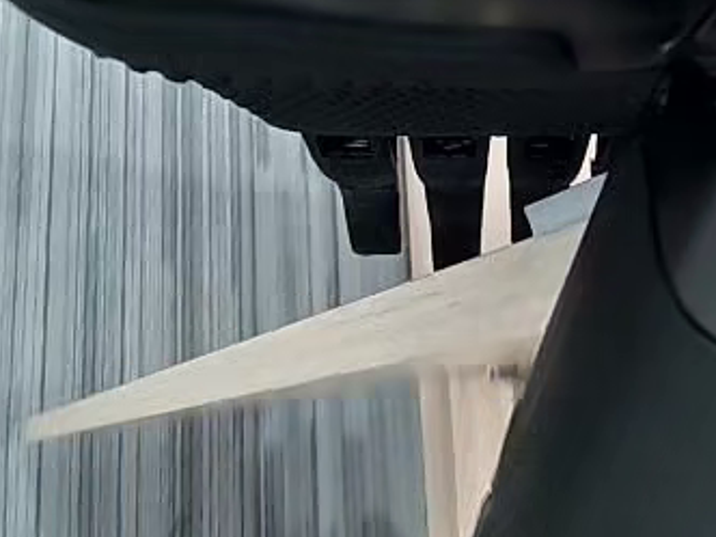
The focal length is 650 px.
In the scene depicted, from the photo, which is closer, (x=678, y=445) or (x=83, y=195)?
(x=678, y=445)

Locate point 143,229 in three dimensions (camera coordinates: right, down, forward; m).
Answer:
(-0.217, -0.042, 0.761)

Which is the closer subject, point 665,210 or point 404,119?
point 665,210

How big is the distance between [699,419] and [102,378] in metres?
0.718

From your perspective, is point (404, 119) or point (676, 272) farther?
point (404, 119)

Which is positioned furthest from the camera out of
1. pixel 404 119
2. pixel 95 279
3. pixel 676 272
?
pixel 95 279

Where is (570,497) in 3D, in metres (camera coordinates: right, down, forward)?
(0.023, 0.025, 0.069)

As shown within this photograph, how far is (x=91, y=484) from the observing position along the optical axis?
694 mm

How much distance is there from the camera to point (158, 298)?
754 millimetres

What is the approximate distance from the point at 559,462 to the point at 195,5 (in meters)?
0.057

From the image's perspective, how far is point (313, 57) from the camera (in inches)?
2.57

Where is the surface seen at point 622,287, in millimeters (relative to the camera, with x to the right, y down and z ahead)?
(25, 2, 59)

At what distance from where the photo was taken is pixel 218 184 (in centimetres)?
81.2

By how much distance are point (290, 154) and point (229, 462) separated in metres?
0.368

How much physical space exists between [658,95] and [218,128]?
2.631ft

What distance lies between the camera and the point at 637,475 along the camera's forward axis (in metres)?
0.063

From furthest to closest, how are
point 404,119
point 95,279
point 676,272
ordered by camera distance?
1. point 95,279
2. point 404,119
3. point 676,272

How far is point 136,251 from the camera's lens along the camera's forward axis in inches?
29.69

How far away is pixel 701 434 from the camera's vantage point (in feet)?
0.185

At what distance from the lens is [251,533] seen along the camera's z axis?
75.1cm

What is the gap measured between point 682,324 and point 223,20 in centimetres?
4.8

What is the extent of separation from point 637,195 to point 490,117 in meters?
0.029

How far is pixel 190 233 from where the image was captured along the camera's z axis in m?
0.784
